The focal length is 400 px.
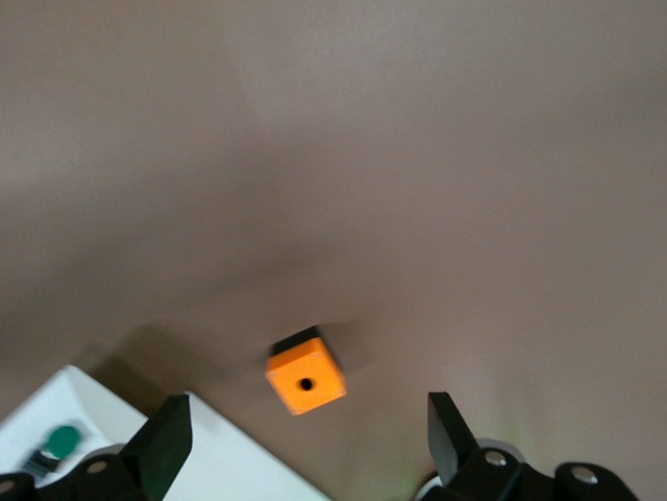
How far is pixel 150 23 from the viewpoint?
0.41 meters

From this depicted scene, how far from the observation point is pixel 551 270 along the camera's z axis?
1.787ft

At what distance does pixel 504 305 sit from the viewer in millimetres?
561

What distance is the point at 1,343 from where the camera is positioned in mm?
536

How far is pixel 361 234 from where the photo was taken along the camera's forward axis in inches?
20.16

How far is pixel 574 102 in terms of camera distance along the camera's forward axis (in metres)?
0.47

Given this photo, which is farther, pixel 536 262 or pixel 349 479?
pixel 349 479

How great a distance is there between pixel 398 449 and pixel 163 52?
0.65 metres

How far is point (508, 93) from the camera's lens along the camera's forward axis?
1.503ft

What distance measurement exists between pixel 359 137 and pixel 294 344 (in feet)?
0.94

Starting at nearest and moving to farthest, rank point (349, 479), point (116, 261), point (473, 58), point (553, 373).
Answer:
point (473, 58)
point (116, 261)
point (553, 373)
point (349, 479)

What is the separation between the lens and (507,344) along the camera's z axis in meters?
0.58

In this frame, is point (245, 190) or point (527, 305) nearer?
point (245, 190)

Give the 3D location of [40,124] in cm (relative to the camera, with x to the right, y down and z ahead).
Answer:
(-33.0, -14.2, 44.5)

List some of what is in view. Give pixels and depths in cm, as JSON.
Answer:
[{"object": "drawer", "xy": [224, 463], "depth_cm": 53.3}]

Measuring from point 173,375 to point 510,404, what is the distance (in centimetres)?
51.2

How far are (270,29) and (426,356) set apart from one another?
465 mm

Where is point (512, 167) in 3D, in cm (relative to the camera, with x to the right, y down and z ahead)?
(21.5, -10.3, 49.0)
